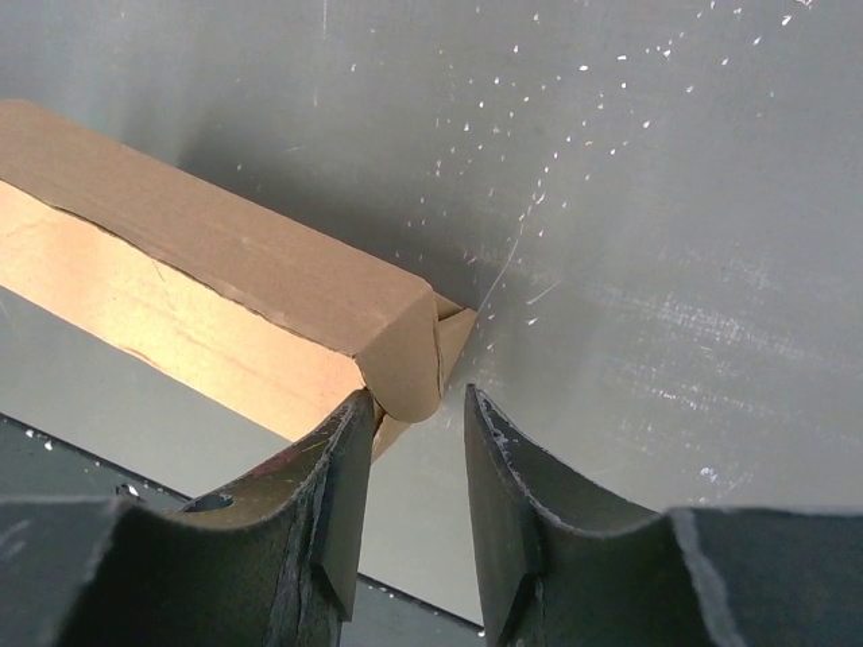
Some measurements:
- teleop check: sideways distance from claw to the box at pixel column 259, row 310?
- left by 0.048 m
- After a 0.053 m push forward along its pointing axis, is the end effector still shy of the box?
- no
